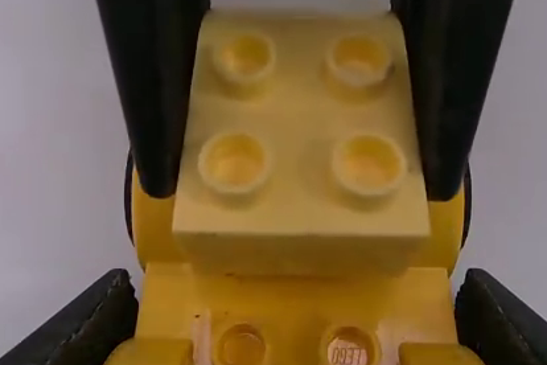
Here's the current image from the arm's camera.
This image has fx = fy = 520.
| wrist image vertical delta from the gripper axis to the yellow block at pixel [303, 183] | 0.03 metres up. |
